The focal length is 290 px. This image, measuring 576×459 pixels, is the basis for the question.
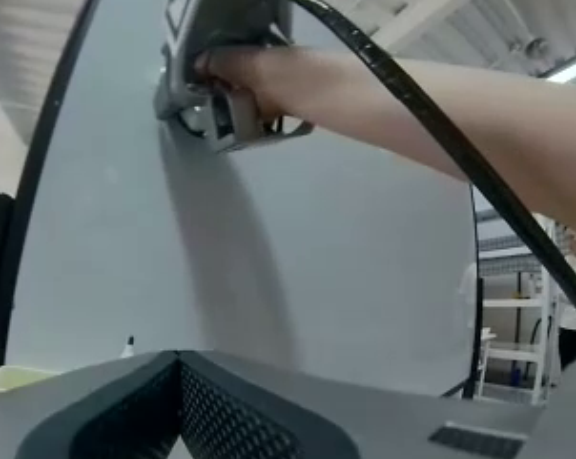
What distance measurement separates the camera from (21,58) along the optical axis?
5.426 feet

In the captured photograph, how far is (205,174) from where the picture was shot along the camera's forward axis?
0.336 metres

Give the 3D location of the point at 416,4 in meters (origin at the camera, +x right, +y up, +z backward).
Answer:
(0.995, 1.473, -1.716)

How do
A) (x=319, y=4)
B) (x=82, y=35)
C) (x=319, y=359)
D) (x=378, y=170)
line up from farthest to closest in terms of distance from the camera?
1. (x=378, y=170)
2. (x=319, y=359)
3. (x=82, y=35)
4. (x=319, y=4)

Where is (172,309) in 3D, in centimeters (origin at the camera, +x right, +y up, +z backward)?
(-12.0, -9.0, -29.1)

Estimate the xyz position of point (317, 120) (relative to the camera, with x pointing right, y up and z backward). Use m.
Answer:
(0.024, 0.077, -0.206)

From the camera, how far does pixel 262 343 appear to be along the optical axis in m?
0.363

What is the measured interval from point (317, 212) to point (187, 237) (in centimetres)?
21.4

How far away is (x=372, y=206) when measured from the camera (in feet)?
1.818

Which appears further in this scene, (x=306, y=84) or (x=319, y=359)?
(x=319, y=359)

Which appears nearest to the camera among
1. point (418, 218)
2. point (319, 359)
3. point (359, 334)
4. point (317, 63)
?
point (317, 63)

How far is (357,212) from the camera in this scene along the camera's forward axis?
52.0cm

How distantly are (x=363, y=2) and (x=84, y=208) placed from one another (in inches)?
89.33

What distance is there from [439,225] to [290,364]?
1.813 ft

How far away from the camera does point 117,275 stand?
256 millimetres

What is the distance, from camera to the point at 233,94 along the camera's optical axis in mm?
194

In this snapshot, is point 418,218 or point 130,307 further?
point 418,218

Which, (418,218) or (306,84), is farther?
(418,218)

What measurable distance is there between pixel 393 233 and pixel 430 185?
242mm

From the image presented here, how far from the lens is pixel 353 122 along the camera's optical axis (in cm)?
19.7

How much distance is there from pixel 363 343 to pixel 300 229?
0.771ft

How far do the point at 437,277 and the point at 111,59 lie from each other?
31.01 inches

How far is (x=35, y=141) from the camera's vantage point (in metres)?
0.209
